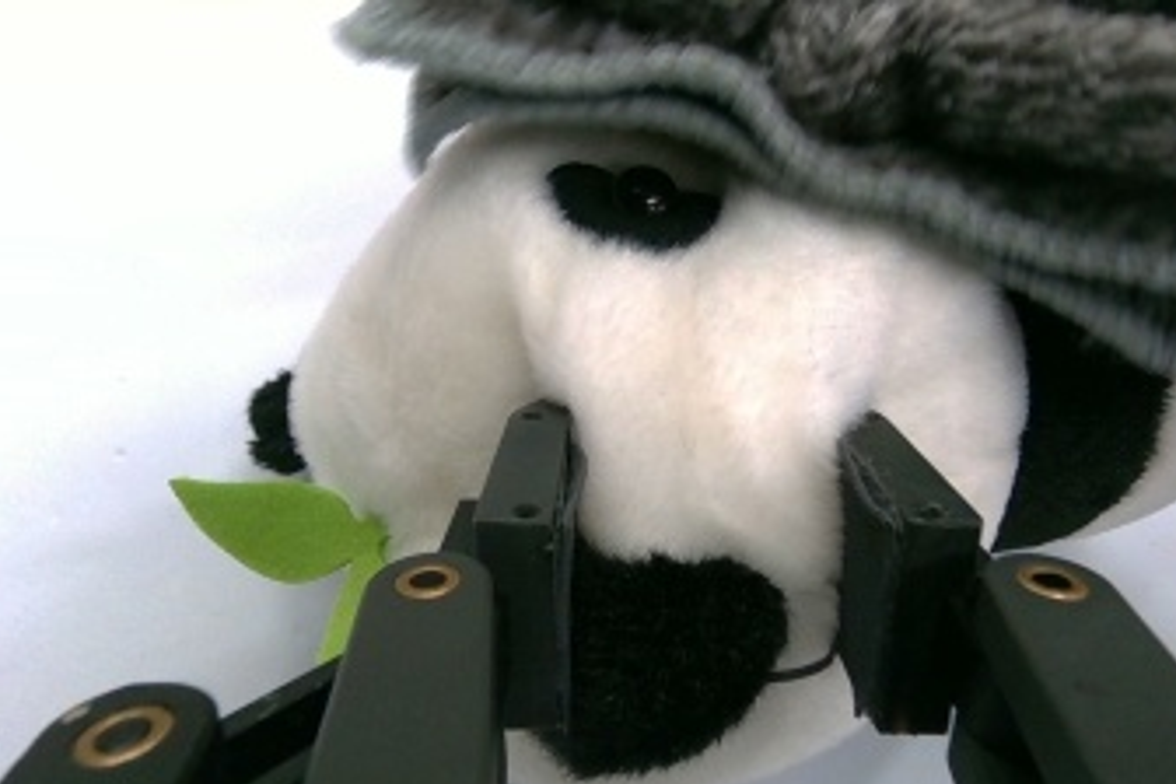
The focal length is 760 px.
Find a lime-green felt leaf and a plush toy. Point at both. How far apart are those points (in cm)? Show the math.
Lime-green felt leaf: at (288, 530), depth ≈ 12.0 cm
Plush toy: at (771, 218), depth ≈ 8.6 cm
Gap in the image plane ≈ 8.1 cm
Depth gap = 12.0 − 8.6 = 3.4 cm
Straight-line distance = √(gap in the image plane² + depth gap²) = √(8.1² + 3.4²) = 8.8 cm
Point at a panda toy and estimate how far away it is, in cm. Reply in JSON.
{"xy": [593, 274], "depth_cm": 8.5}
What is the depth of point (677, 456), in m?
0.08
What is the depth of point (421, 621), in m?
0.06
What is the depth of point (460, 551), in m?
0.08
